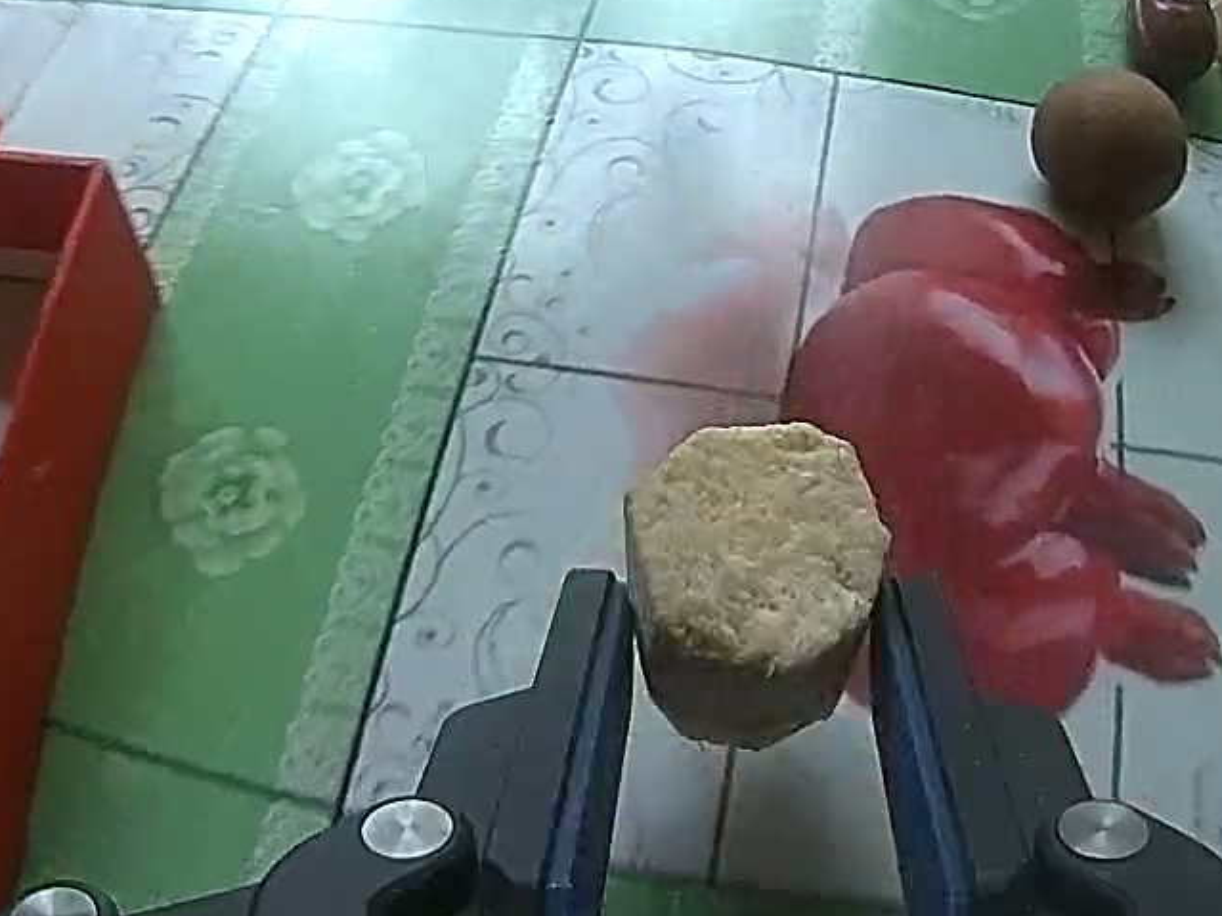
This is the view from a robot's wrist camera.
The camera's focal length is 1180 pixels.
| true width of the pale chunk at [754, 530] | 2.4 cm |
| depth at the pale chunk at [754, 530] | 11.3 cm |
